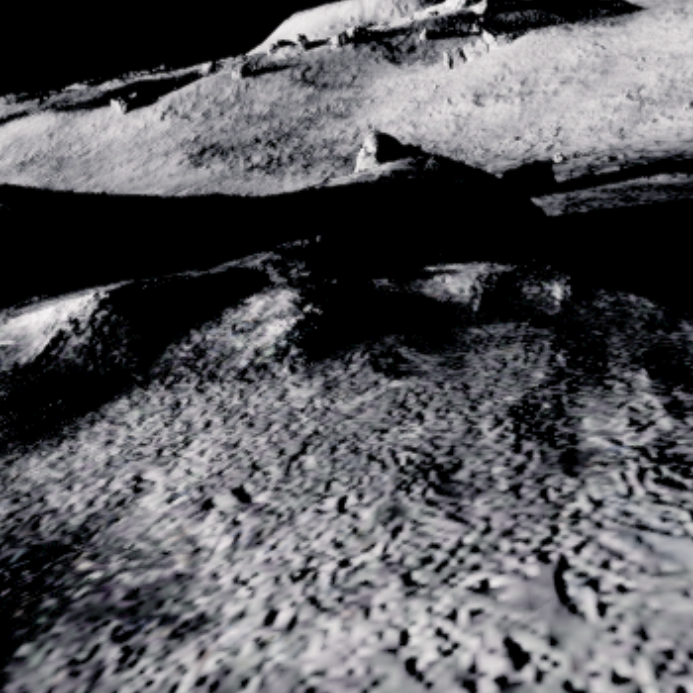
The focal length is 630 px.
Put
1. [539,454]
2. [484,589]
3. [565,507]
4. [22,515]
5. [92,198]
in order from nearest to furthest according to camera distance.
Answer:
1. [484,589]
2. [565,507]
3. [539,454]
4. [22,515]
5. [92,198]

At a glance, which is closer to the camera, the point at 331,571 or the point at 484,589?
the point at 484,589

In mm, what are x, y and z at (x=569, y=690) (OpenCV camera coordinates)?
(368, 562, 993)

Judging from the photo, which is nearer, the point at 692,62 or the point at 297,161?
the point at 692,62

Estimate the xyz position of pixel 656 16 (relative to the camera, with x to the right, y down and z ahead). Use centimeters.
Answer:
(3335, -3533, 6356)

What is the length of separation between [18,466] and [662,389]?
7.56ft

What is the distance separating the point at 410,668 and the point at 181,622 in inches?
22.6

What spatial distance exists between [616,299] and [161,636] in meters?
2.60

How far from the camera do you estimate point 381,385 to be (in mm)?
2500

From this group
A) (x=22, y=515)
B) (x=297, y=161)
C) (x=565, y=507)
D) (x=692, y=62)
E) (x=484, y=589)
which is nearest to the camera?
(x=484, y=589)

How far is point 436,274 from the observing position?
153 inches

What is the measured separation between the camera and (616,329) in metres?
2.68

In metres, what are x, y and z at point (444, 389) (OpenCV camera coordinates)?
(0.38, 0.16, 2.35)

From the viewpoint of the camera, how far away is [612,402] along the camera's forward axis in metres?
1.95

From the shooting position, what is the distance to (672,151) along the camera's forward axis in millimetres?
24172

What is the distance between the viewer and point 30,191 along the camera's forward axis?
22.0ft

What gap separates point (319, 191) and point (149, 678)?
639cm

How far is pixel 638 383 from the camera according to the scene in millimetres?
2047

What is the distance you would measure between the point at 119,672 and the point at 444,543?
2.36ft

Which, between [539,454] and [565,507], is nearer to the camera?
[565,507]

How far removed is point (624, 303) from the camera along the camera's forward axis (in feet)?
10.0

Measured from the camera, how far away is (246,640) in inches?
53.1

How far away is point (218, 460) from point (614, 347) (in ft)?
5.11
